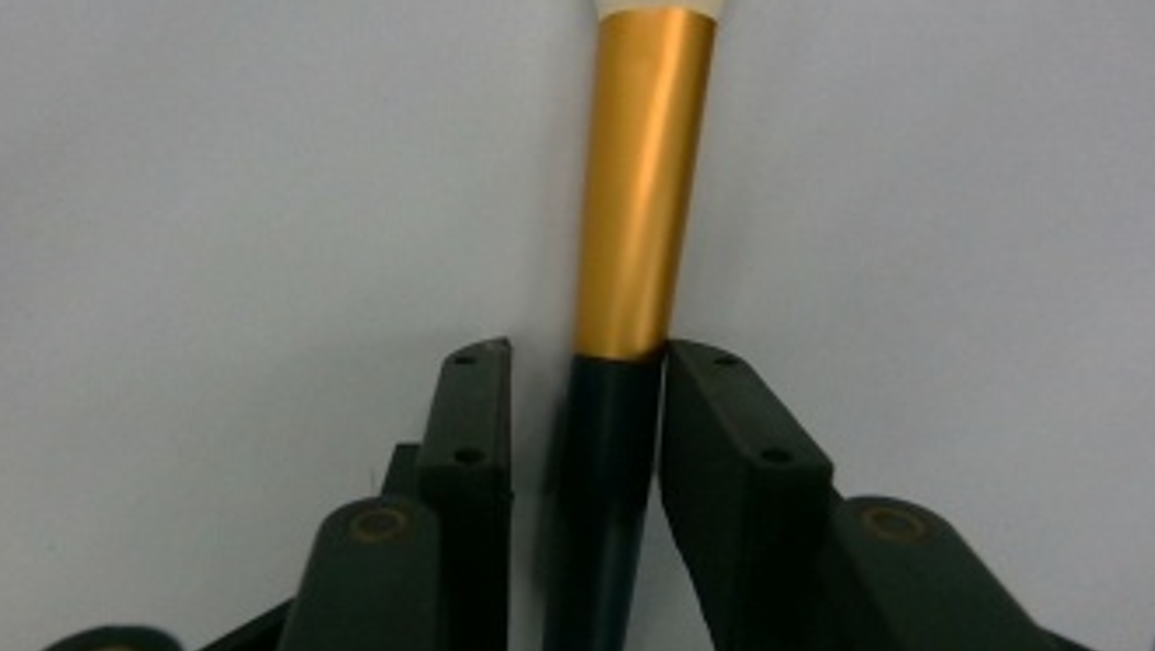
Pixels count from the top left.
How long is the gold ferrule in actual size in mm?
approximately 41 mm
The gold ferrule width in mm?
approximately 12 mm
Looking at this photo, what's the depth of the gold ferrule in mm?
approximately 87 mm
